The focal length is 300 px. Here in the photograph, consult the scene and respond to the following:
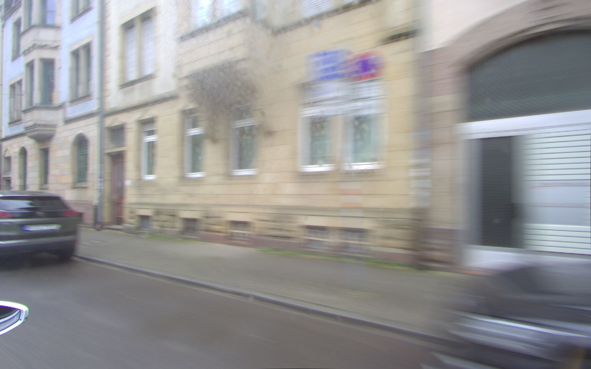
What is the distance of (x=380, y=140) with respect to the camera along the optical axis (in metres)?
6.45

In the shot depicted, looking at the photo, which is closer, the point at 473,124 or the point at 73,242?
the point at 473,124

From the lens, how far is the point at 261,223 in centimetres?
768

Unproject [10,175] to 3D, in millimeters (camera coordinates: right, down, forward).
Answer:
(-16857, -842, 17814)

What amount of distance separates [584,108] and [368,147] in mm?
3603

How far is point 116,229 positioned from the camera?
1141cm

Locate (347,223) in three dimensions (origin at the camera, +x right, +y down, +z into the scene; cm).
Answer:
(111, 68, 651)

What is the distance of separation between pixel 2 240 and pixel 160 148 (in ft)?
16.4

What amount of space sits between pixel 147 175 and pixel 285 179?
20.3 ft

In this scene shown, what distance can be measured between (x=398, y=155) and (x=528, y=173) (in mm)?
2121

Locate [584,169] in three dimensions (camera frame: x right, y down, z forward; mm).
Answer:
(4454, -301, 4666)

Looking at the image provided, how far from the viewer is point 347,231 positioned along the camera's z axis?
21.8 feet

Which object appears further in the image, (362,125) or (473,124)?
(362,125)

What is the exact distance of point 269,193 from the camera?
7.70 metres

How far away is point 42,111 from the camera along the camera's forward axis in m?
14.3

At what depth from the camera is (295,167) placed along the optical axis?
7.31 meters

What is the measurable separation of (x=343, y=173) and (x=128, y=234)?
8.11 metres

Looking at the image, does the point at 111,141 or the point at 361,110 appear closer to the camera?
the point at 361,110

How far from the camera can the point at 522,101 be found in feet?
16.7

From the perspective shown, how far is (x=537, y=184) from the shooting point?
4994 millimetres

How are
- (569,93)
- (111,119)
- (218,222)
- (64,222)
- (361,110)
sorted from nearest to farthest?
(361,110) < (569,93) < (64,222) < (218,222) < (111,119)

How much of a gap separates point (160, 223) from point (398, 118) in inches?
313

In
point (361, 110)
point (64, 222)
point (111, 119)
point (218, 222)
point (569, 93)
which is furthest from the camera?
point (111, 119)
